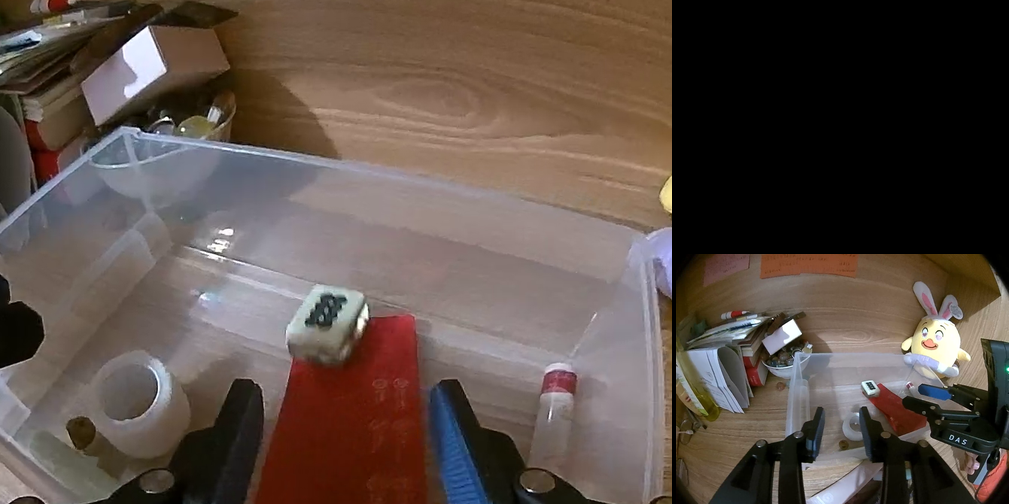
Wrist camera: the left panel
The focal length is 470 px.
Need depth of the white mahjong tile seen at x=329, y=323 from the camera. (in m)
about 0.198 meters

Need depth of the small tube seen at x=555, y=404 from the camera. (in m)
about 0.167 meters

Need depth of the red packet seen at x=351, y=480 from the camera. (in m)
about 0.143 meters

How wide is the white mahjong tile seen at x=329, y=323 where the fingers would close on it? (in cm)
about 3.1 centimeters

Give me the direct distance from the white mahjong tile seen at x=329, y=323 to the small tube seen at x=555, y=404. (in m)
about 0.101 meters

